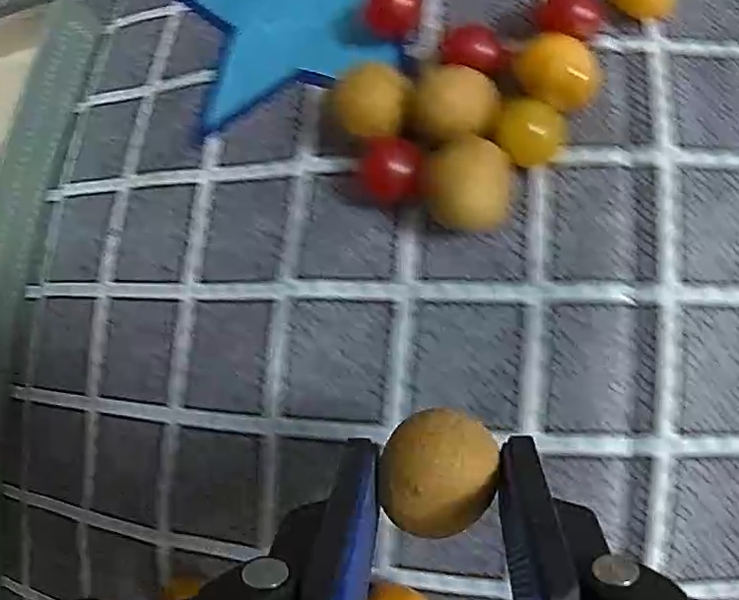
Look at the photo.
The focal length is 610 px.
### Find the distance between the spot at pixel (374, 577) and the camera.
Looks like 7 inches.

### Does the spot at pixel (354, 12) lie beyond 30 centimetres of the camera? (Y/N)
N

